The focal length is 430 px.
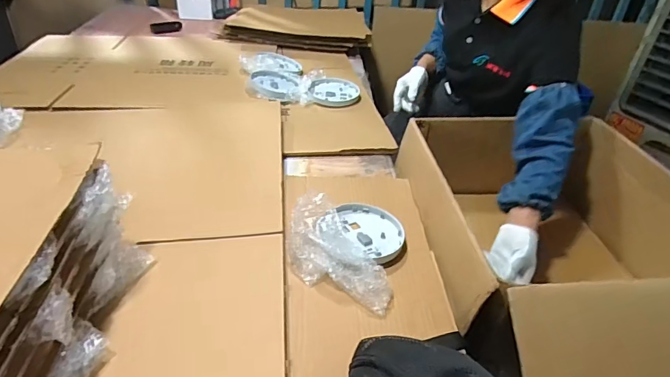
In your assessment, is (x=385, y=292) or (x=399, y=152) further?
(x=399, y=152)

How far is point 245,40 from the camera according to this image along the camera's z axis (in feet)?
4.469

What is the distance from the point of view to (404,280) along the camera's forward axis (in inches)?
24.82

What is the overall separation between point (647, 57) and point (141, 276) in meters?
1.787

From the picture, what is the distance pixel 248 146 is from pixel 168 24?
89.7 centimetres

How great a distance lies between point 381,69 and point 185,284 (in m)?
1.536

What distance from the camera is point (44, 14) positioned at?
1.649 metres

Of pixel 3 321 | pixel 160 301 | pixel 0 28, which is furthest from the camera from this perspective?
pixel 0 28

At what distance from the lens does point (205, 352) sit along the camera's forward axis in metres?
0.496

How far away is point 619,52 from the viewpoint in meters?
1.807

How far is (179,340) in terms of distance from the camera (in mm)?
505

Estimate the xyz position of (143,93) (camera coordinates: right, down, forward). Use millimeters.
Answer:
(-447, -222, 1009)

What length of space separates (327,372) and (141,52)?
3.561 feet

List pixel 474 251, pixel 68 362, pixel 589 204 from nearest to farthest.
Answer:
pixel 68 362, pixel 474 251, pixel 589 204

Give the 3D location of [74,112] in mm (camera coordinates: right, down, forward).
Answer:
(-549, -160, 907)

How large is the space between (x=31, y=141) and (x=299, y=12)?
3.338ft

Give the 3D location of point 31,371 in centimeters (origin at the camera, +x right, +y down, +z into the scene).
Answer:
(-27.0, 16.3, 38.4)

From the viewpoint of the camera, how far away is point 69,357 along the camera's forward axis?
44.6 cm

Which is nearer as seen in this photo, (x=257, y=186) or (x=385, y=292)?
(x=385, y=292)

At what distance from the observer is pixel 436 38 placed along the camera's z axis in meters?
1.152

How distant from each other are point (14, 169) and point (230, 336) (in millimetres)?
437

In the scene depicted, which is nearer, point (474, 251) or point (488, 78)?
point (474, 251)

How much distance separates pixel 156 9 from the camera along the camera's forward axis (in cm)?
156.2
